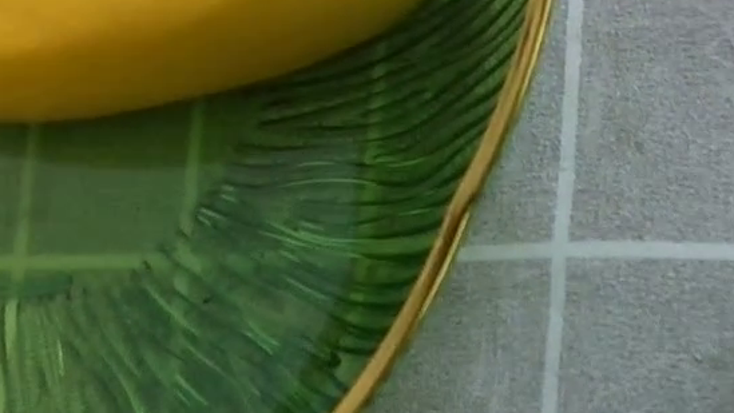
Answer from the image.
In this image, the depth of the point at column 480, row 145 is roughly 20.6 cm.
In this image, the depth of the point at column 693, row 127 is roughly 20.1 cm.
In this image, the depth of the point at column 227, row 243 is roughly 23.5 cm.
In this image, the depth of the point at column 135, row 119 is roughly 25.1 cm.
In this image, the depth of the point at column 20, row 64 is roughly 22.4 cm.
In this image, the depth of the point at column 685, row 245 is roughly 19.6 cm.
